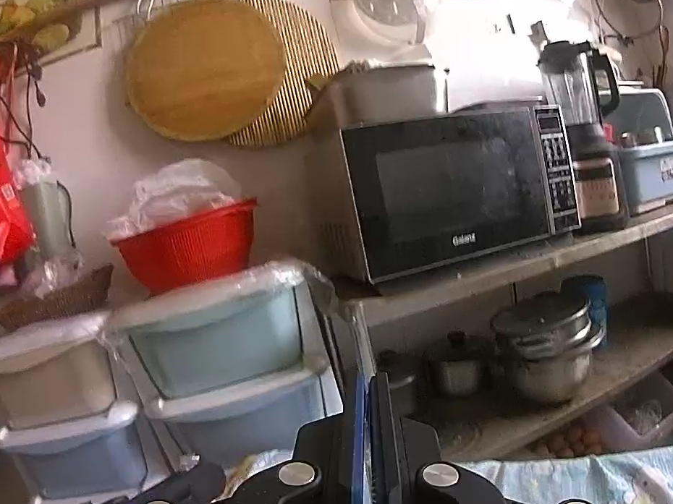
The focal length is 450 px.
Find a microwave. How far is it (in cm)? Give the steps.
Location: (407, 197)
Opposite edges: (433, 116), (451, 263)
Size in pixels = √((451 − 433)² + (263 − 116)²) = 148 px
Physical size ≈ 25.4 cm
Depth = focal length × physical size / size in pixels = 450 × 25.4 / 148 = 77.2 cm
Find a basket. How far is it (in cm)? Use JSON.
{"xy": [202, 246], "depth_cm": 68.3}
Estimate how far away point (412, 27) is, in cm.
100.2
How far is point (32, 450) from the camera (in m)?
0.60
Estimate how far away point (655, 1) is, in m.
1.09
